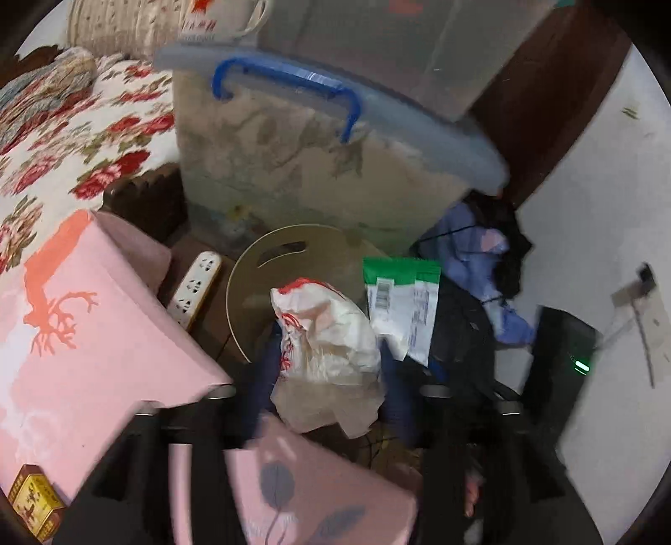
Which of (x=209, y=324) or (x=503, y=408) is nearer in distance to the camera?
(x=503, y=408)

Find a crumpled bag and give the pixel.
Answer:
[331,336]

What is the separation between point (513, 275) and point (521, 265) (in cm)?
10.8

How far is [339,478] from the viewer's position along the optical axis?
16.0 centimetres

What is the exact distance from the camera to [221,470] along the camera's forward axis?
47mm

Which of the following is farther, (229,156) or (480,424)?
(229,156)

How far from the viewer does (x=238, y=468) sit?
0.480ft

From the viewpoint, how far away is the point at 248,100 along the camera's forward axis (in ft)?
0.726

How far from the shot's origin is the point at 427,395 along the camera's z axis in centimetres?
7.7

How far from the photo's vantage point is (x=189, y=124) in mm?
265

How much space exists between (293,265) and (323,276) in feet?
0.161

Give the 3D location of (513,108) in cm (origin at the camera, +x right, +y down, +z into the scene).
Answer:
(72.6, -67.9, 63.5)

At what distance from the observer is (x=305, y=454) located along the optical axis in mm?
165

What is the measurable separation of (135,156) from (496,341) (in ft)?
3.474

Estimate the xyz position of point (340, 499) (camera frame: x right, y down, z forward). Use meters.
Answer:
(0.009, 0.174, 0.150)

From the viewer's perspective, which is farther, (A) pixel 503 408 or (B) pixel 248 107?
(B) pixel 248 107

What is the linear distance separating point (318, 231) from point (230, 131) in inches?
6.80

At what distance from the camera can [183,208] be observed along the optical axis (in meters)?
0.468
